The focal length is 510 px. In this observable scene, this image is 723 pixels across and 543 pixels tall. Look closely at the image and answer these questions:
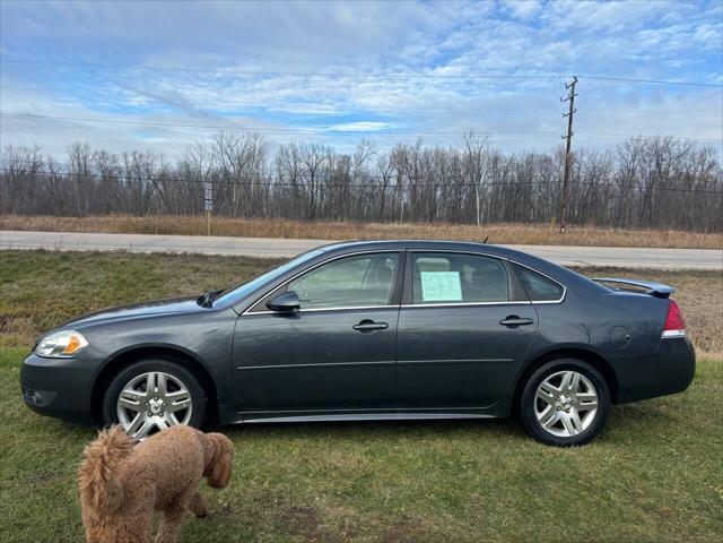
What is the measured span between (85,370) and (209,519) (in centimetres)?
152

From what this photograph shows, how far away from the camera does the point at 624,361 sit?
3.93 m

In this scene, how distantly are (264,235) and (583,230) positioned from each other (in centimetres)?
2393

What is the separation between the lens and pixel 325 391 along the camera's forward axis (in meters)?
3.77

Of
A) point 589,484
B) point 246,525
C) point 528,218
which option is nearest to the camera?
point 246,525

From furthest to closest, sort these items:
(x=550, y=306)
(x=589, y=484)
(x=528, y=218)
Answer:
(x=528, y=218)
(x=550, y=306)
(x=589, y=484)

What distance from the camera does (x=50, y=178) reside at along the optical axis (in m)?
57.0

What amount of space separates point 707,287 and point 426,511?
12.8 metres

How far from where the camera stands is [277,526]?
2.80 meters

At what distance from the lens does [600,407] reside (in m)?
3.94

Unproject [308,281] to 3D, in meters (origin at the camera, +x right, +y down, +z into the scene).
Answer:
(-0.41, 0.07, 3.95)

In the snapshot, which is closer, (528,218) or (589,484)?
(589,484)

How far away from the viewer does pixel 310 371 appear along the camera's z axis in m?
3.73

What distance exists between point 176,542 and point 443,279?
8.25ft

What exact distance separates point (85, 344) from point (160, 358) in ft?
1.74

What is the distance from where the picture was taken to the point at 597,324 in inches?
155

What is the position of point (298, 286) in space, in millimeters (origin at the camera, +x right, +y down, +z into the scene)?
(-483, 117, 3918)

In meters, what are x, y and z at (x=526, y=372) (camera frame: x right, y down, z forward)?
(1.29, 0.79, 3.97)

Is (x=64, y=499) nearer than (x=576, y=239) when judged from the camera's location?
Yes

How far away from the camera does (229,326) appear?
12.2ft

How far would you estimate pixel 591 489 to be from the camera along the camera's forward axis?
327 centimetres

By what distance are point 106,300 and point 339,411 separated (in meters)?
7.42
